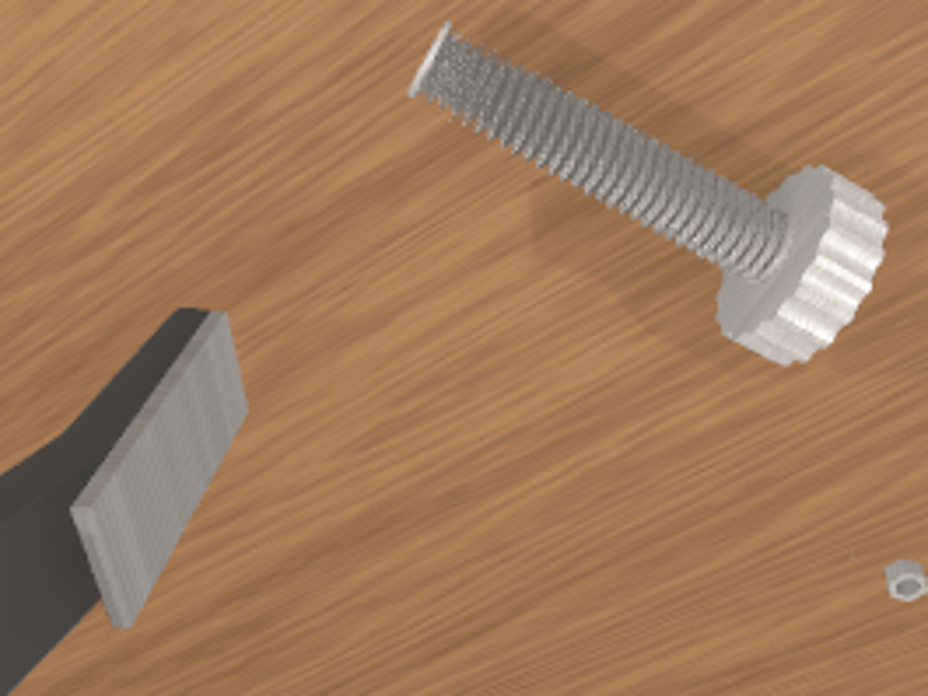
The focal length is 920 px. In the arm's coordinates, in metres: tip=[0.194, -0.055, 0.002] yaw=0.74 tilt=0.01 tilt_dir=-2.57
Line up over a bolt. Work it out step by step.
Bolt: pixel (772, 250)
Where the gripper would land: (604, 157)
Error right in the picture ≈ 0.031 m
Error up in the picture ≈ -0.007 m
Picture right, in the arm's axes = (cos(yaw), sin(yaw)) = (cos(0.74), sin(0.74)) = (0.738, 0.674)
Picture up, in the arm's axes = (-sin(yaw), cos(yaw)) = (-0.674, 0.738)
Move = error right × picture right + error up × picture up = 0.031 × (0.738, 0.674) + (-0.007) × (-0.674, 0.738) = (0.028, 0.016) m
Goal = tip + move = (0.194, -0.055) + (0.028, 0.016) = (0.222, -0.039) m
Length of the move = √(0.028² + 0.016²) = 0.032 m
Lined up before the move (within 0.02 m)? 0.032 ≥ 0.02, so no
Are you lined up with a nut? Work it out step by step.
Nut: pixel (905, 578)
Where the gripper would land: (604, 157)
Error right in the picture ≈ 0.080 m
Error up in the picture ≈ -0.116 m
Picture right, in the arm's axes = (cos(yaw), sin(yaw)) = (cos(0.74), sin(0.74)) = (0.738, 0.674)
Picture up, in the arm's axes = (-sin(yaw), cos(yaw)) = (-0.674, 0.738)
Move = error right × picture right + error up × picture up = 0.080 × (0.738, 0.674) + (-0.116) × (-0.674, 0.738) = (0.137, -0.032) m
Goal = tip + move = (0.194, -0.055) + (0.137, -0.032) = (0.331, -0.087) m
Length of the move = √(0.137² + (-0.032)²) = 0.141 m
Lined up (within 0.02 m)? 0.141 ≥ 0.02, so no
